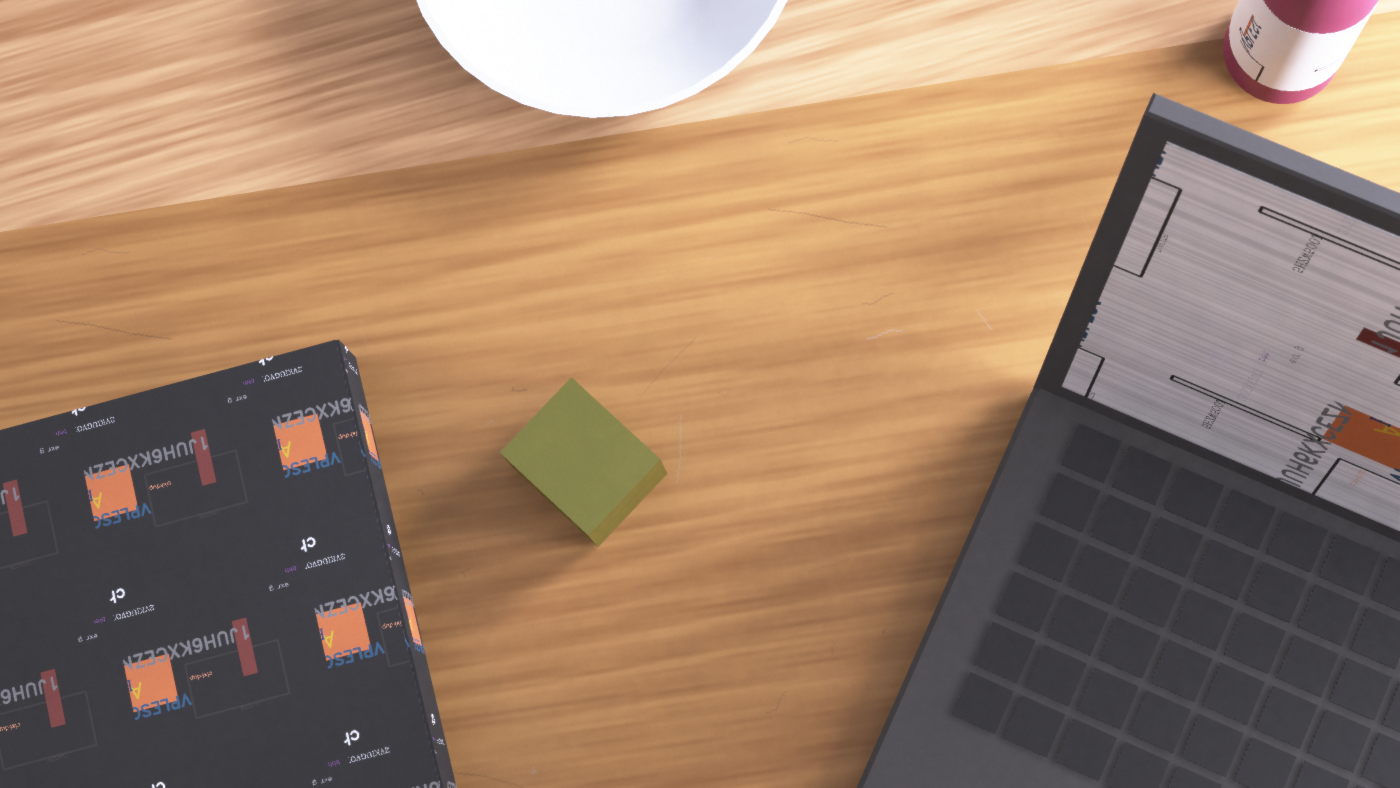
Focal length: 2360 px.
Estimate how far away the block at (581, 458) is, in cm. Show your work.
Physical span ≈ 4.8 cm
Edges: (535, 415), (634, 508)
Apparent span = √((634 − 535)² + (508 − 415)²) = 136 px
Depth = focal length × physical span / apparent span = 2360 × 4.8 / 136 = 83.3 cm
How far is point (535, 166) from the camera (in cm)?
86.7
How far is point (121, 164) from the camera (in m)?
0.88
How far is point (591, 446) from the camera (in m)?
0.81
